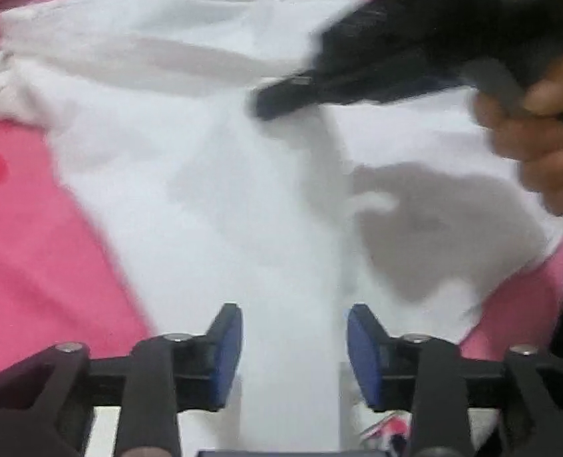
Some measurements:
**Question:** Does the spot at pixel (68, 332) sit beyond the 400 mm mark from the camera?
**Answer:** No.

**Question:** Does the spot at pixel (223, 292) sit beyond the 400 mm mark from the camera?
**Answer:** No.

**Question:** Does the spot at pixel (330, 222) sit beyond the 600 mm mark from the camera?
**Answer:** No.

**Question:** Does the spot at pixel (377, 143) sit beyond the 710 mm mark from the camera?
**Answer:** No.

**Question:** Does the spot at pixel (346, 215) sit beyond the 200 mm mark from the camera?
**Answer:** Yes.

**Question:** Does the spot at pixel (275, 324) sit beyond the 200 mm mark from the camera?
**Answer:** Yes.

